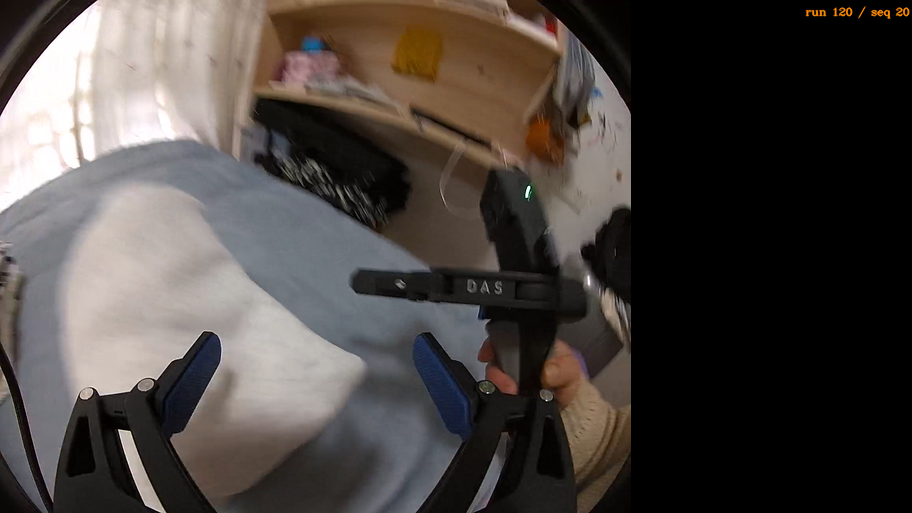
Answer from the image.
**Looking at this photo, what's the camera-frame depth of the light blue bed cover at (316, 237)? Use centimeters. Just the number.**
47.9

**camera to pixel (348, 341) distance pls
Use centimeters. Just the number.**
30.9

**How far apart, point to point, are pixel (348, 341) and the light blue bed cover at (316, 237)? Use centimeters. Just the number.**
23.5

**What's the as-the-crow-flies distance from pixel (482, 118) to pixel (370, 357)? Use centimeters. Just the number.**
92.7

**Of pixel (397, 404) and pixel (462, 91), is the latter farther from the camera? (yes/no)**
Yes

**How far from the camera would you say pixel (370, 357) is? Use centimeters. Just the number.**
29.3

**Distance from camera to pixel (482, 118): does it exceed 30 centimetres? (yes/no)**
Yes

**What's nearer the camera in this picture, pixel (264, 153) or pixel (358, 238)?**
pixel (358, 238)

